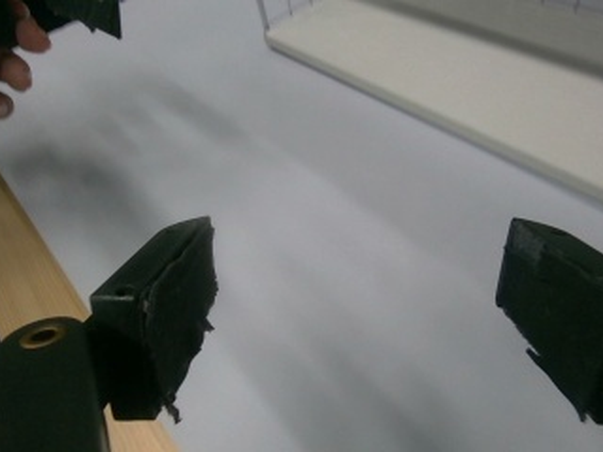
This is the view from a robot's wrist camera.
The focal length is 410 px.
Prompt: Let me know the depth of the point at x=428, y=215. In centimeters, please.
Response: About 22.7 centimeters

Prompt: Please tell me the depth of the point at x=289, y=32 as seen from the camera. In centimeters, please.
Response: About 34.8 centimeters

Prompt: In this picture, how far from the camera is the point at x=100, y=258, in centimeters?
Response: About 24.8 centimeters

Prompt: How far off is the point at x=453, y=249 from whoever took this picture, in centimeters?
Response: About 21.2 centimeters

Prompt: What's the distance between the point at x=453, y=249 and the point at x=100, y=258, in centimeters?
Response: About 20.3 centimeters

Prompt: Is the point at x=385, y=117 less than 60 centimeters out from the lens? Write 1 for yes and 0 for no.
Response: 1

